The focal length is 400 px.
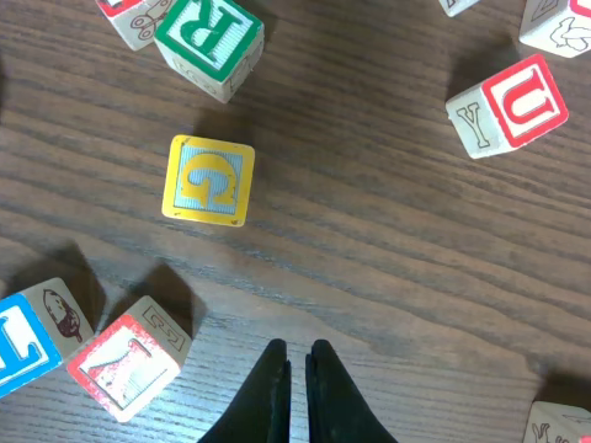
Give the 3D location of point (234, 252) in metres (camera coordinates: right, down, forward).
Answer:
(-0.027, 0.014, 0.177)

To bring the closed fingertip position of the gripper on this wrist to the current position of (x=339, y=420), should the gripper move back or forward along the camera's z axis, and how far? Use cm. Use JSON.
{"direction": "back", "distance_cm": 3.6}

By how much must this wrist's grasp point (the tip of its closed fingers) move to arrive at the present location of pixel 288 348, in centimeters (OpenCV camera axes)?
(-0.2, 2.4, 8.6)

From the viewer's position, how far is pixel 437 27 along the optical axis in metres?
0.184

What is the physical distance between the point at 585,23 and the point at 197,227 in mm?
183

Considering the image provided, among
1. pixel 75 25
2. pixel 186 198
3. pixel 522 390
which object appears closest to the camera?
pixel 186 198

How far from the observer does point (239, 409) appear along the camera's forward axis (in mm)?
62

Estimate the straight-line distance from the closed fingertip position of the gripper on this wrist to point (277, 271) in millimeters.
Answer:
85

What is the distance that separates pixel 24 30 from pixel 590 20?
0.232 meters

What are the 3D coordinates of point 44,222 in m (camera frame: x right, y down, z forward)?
(-0.105, 0.000, 0.167)

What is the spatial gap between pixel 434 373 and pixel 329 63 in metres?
0.152

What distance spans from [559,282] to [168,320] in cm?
18.6

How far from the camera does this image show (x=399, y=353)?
18.7cm

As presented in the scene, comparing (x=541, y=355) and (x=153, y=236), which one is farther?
(x=541, y=355)

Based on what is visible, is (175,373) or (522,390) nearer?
(175,373)

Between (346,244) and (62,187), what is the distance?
0.125m

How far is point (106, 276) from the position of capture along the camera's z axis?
0.560ft

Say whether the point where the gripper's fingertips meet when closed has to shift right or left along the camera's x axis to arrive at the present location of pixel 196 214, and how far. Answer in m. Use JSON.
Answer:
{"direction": "left", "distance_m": 0.035}

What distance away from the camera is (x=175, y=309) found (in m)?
0.175

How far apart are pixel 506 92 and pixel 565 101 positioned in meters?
0.060

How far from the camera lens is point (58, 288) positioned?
0.161 meters

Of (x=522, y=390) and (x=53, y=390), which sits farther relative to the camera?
(x=522, y=390)

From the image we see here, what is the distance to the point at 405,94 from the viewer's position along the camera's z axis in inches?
7.21

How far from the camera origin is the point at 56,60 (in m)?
0.165

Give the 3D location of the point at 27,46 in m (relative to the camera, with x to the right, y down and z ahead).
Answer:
(-0.111, -0.073, 0.164)

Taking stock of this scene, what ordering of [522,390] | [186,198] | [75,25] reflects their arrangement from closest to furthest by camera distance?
[186,198] → [75,25] → [522,390]

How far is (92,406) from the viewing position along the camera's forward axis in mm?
172
